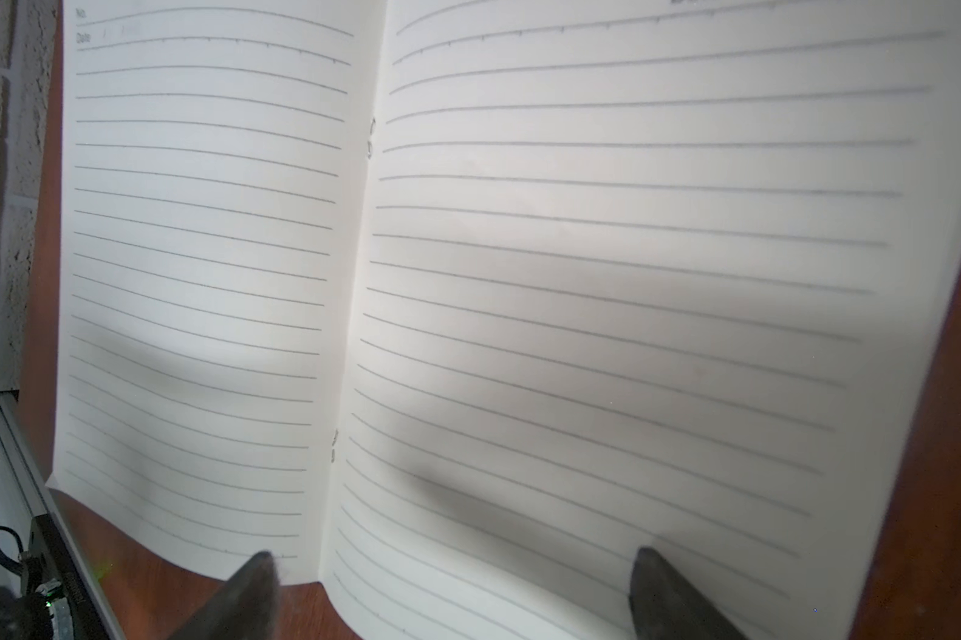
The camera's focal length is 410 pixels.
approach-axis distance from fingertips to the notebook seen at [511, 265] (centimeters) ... 4.5
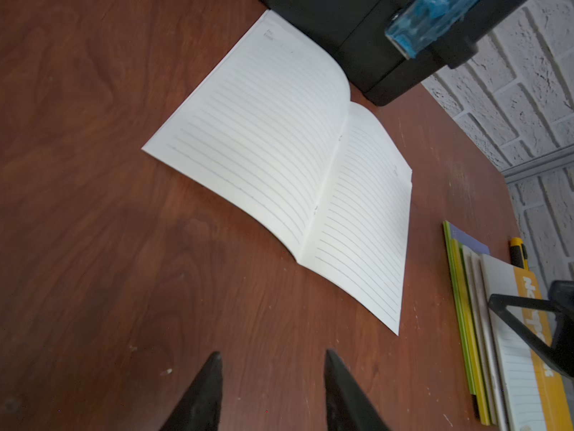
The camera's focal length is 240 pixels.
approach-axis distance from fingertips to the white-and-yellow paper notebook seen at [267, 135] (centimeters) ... 16.4
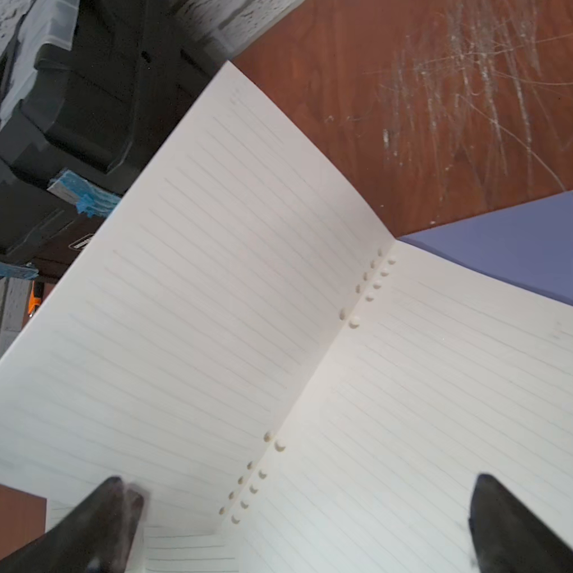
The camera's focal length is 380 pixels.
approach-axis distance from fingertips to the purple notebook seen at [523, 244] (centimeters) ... 14.6
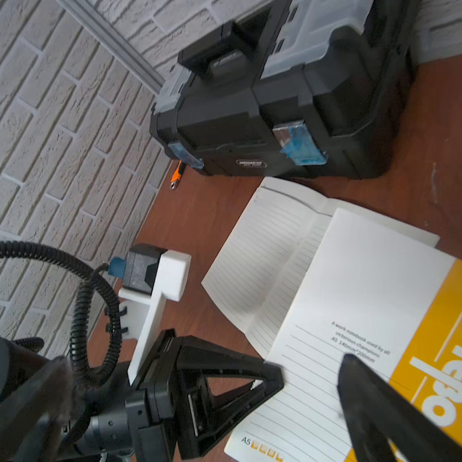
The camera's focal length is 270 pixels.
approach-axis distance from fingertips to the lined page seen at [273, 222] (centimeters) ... 32.5
